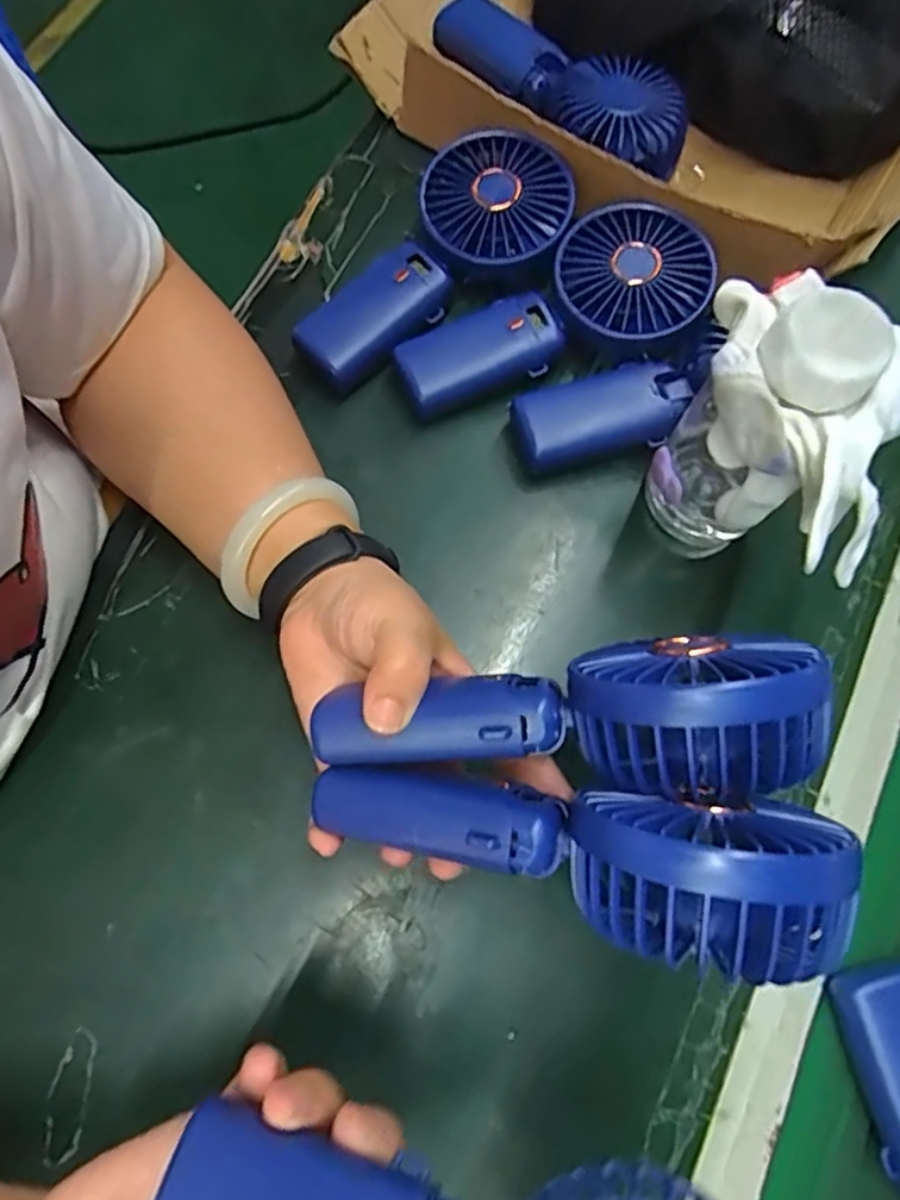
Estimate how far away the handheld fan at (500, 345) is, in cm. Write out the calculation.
Edges: (394, 354), (716, 257)
True size ~ 19.4 cm
Apparent size = sqrt((716 - 394)**2 + (354 - 257)**2) = 336 px
Focal length ~ 710 px
Distance from the camera = focal length * true size / apparent size = 710 * 19.4 / 336 = 41.0 cm
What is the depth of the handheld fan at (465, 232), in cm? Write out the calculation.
Edges: (300, 353), (559, 157)
True size ~ 18.8 cm
Apparent size = sqrt((559 - 300)**2 + (353 - 157)**2) = 325 px
Distance from the camera = focal length * true size / apparent size = 710 * 18.8 / 325 = 41.1 cm
